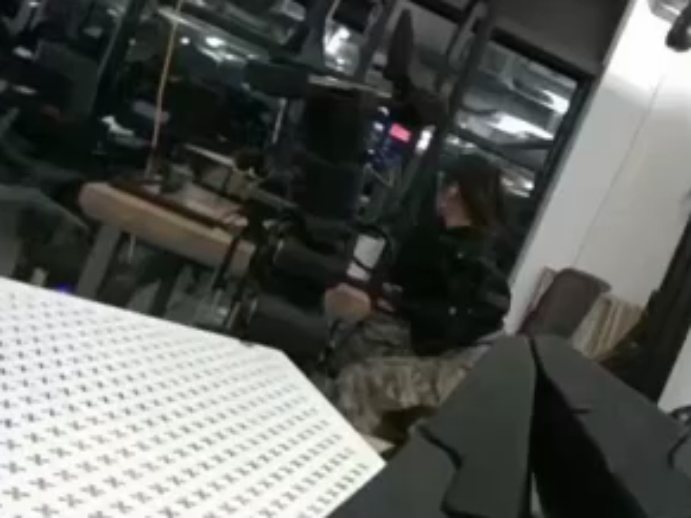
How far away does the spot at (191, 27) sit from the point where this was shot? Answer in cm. It's 386.3 cm away.
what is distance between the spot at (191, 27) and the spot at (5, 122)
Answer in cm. Somewhere around 98.4 cm.
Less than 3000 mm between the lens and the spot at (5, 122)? No.
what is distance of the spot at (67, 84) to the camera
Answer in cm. Roughly 388.3 cm from the viewpoint.
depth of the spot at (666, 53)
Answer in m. Maybe 3.865 m.
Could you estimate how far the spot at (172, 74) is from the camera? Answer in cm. That's 387.8 cm.
